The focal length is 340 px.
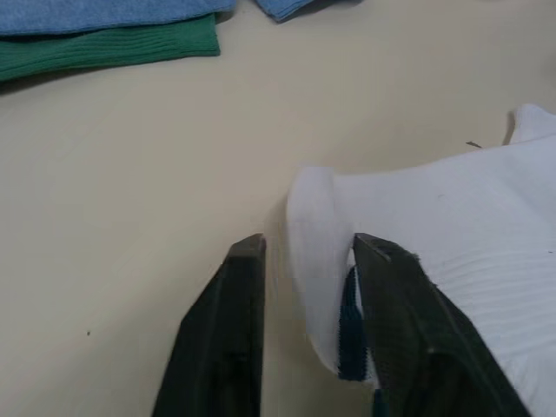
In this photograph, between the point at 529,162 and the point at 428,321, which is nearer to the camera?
the point at 428,321

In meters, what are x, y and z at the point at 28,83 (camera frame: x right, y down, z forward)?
(-0.121, -0.060, 0.162)

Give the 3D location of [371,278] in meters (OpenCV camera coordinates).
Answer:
(0.022, 0.017, 0.082)

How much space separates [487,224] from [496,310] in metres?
0.03

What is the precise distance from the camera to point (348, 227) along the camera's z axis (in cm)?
10.8

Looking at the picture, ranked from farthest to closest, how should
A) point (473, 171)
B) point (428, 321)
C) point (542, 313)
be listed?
1. point (473, 171)
2. point (542, 313)
3. point (428, 321)

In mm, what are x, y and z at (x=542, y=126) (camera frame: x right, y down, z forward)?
(138, -43, 176)

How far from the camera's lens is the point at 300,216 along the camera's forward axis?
0.10 metres

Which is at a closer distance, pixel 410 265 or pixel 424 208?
pixel 410 265

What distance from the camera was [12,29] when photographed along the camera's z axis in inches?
6.15

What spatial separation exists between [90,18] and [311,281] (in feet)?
0.57

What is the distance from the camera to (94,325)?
102 millimetres

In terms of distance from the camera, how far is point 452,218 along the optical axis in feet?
0.38

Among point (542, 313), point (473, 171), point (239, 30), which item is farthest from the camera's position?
point (239, 30)

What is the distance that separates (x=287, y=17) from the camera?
21.4 centimetres

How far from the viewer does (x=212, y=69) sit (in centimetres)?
18.2

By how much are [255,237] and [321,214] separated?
0.03 metres

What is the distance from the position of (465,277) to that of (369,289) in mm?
40

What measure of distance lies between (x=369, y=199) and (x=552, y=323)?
6.4 centimetres

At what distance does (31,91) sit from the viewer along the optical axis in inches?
6.30

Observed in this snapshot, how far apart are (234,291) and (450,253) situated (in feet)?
0.24

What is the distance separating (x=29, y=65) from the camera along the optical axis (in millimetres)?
151
